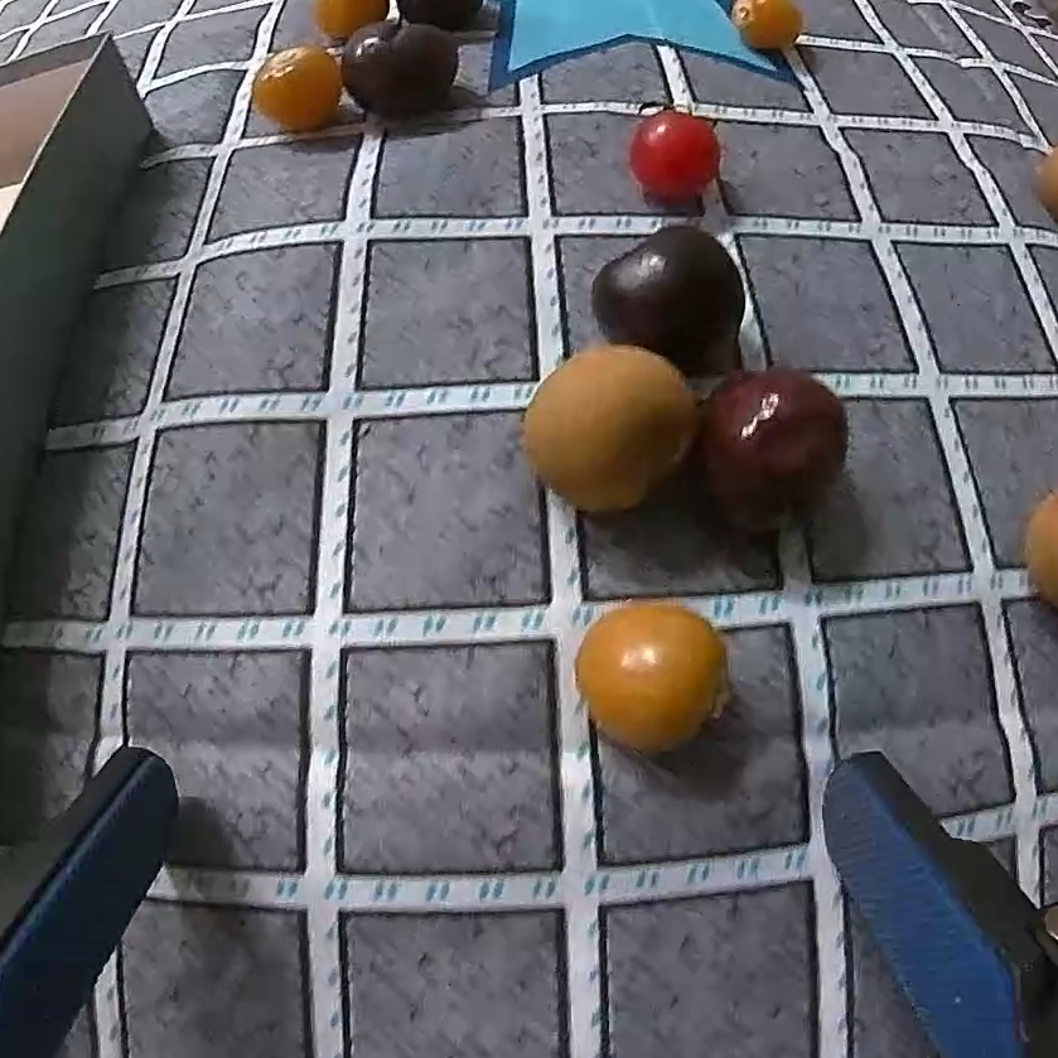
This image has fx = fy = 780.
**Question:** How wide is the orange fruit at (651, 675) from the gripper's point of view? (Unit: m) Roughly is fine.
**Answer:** 0.02 meters.

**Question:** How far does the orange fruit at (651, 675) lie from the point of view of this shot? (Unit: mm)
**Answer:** 104 millimeters.

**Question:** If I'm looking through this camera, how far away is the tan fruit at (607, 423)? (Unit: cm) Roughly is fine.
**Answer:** 11 centimeters.

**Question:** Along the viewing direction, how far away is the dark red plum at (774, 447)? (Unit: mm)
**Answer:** 113 millimeters.

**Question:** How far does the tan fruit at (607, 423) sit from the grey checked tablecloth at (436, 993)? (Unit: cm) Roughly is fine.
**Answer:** 9 centimeters.

